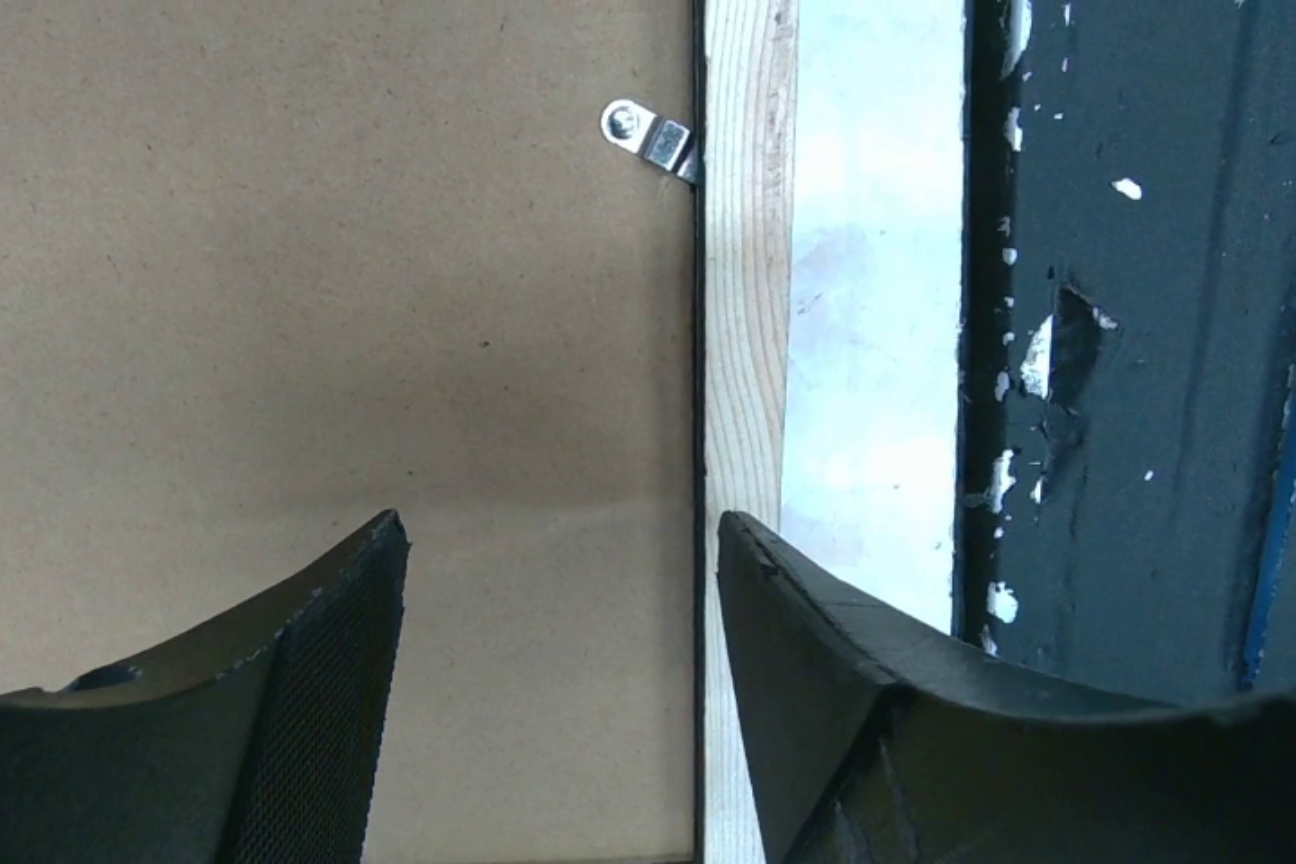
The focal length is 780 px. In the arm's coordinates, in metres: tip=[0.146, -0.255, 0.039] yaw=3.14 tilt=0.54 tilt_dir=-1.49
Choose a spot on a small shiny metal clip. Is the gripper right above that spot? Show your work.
Small shiny metal clip: at (643, 134)
Going straight down, the gripper lands at: (569, 481)
Error right in the image ≈ 0.014 m
Error up in the image ≈ 0.072 m
Image right, in the arm's axes = (cos(yaw), sin(yaw)) = (cos(3.14), sin(3.14)) = (-1.000, 0.002)
Image up, in the arm's axes = (-sin(yaw), cos(yaw)) = (-0.002, -1.000)
Move = error right × image right + error up × image up = 0.014 × (-1.000, 0.002) + 0.072 × (-0.002, -1.000) = (-0.014, -0.072) m
Target = tip + move = (0.146, -0.255) + (-0.014, -0.072) = (0.132, -0.327) m
Length of the move = √((-0.014)² + (-0.072)²) = 0.073 m
Lined up (within 0.02 m)? 0.073 ≥ 0.02, so no
